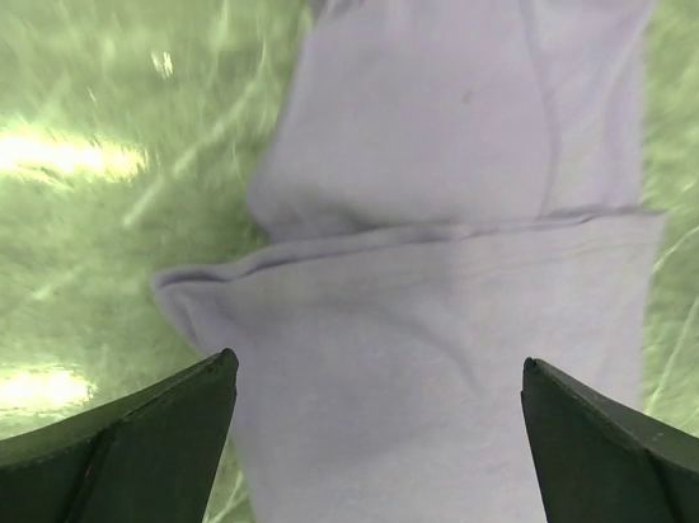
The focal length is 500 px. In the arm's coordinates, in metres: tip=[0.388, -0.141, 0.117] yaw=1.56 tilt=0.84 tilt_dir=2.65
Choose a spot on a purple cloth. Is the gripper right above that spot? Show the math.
Purple cloth: pixel (442, 254)
Spot straight below the gripper: (291, 315)
Offset right in the picture ≈ 0.079 m
Offset up in the picture ≈ 0.028 m
Picture right, in the arm's axes = (cos(yaw), sin(yaw)) = (cos(1.56), sin(1.56)) = (0.011, 1.000)
Picture up, in the arm's axes = (-sin(yaw), cos(yaw)) = (-1.000, 0.011)
Move = offset right * picture right + offset up * picture up = 0.079 * (0.011, 1.000) + 0.028 * (-1.000, 0.011) = (-0.027, 0.079) m
Goal = tip + move = (0.388, -0.141) + (-0.027, 0.079) = (0.361, -0.062) m
Length of the move = sqrt((-0.027)^2 + 0.079^2) = 0.083 m
Lined up (within 0.02 m)? 0.083 >= 0.02, so no
